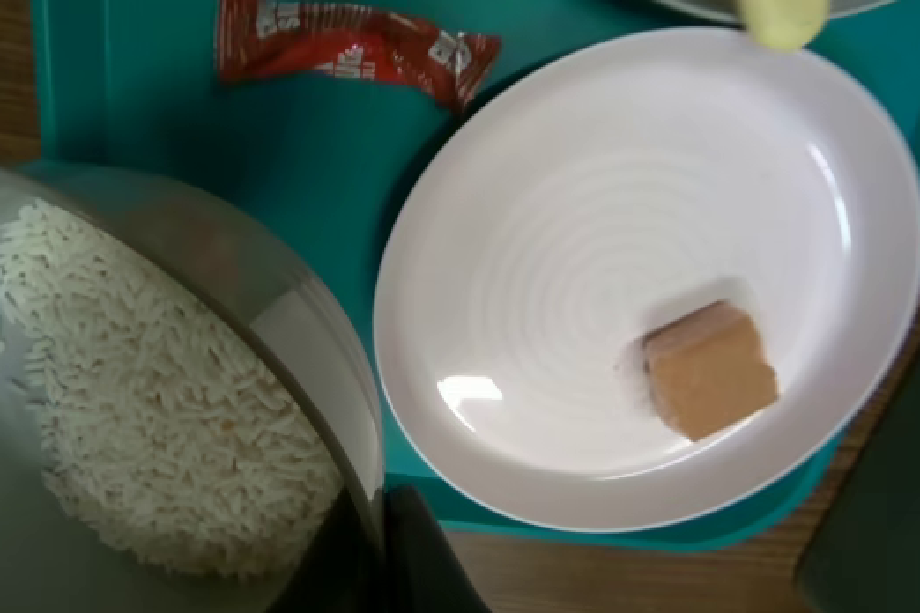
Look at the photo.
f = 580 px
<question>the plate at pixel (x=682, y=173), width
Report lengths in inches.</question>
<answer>Something like 7.3 inches.</answer>
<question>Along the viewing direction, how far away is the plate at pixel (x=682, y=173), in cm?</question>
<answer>About 19.6 centimeters.</answer>
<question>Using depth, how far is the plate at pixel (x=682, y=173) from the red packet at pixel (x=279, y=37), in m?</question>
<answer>Somewhere around 0.141 meters.</answer>
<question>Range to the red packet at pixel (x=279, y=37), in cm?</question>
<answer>Approximately 16.8 centimeters.</answer>
